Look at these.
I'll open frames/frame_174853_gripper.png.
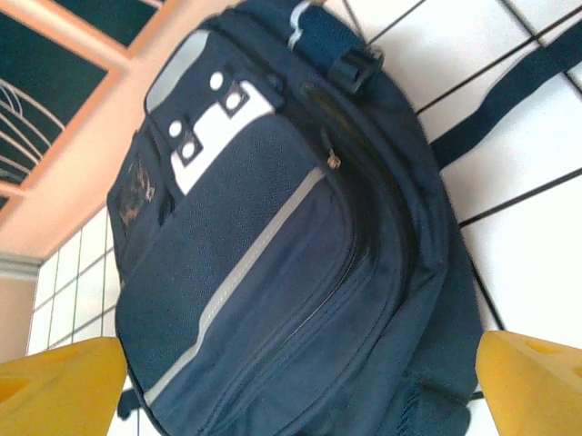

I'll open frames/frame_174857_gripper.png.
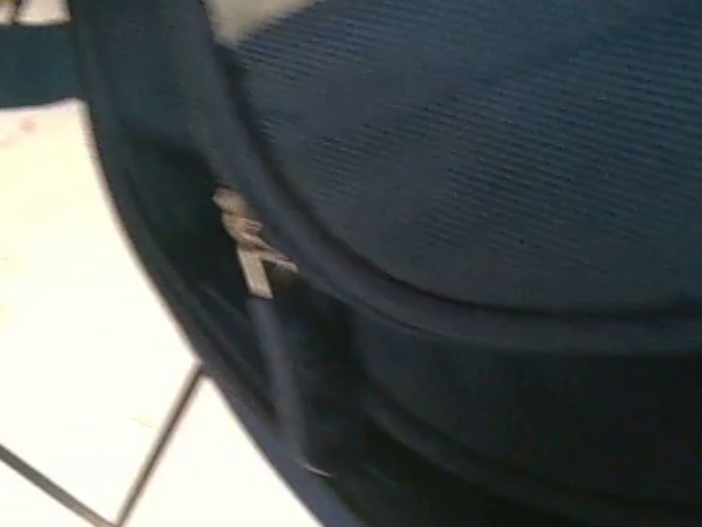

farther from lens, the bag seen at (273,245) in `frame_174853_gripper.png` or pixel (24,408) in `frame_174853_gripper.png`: The bag seen at (273,245) in `frame_174853_gripper.png`.
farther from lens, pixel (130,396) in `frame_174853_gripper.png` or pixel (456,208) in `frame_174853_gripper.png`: Pixel (130,396) in `frame_174853_gripper.png`.
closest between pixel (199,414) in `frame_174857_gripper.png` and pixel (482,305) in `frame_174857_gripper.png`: Pixel (482,305) in `frame_174857_gripper.png`.
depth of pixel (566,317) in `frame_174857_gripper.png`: 9.6 cm.
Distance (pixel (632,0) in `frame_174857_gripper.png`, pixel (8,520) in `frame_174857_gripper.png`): 19.1 cm.
